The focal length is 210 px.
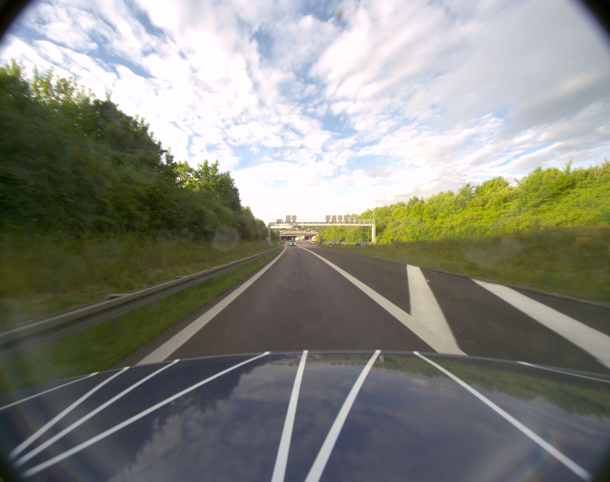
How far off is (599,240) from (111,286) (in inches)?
639

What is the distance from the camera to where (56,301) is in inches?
206

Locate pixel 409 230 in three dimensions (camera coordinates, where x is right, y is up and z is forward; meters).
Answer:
(24.67, 3.00, 51.19)

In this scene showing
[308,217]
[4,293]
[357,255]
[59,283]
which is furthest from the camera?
[308,217]

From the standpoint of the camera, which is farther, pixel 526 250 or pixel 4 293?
pixel 526 250

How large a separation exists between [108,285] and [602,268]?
49.5 feet

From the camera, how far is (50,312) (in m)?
4.78

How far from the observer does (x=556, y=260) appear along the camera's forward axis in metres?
7.83

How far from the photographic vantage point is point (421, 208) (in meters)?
63.5

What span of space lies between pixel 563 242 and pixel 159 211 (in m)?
18.8

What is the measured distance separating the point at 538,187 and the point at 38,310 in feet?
181

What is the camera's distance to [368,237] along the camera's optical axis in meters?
71.8

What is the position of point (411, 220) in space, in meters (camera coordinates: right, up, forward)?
(28.20, 6.06, 57.48)

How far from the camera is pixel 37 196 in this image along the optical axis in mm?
6495

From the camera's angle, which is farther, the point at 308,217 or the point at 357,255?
the point at 308,217

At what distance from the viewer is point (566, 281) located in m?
5.95

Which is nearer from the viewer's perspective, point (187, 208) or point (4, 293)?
point (4, 293)

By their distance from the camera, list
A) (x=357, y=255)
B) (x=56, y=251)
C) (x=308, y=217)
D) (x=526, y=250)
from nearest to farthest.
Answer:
(x=56, y=251) < (x=526, y=250) < (x=357, y=255) < (x=308, y=217)

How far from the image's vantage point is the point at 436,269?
9901 mm

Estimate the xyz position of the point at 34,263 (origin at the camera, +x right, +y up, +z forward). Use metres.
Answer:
(-7.03, -0.52, 5.53)

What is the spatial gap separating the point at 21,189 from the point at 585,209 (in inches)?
2061

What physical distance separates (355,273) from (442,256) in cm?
661

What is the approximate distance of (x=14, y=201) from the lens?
20.7 ft
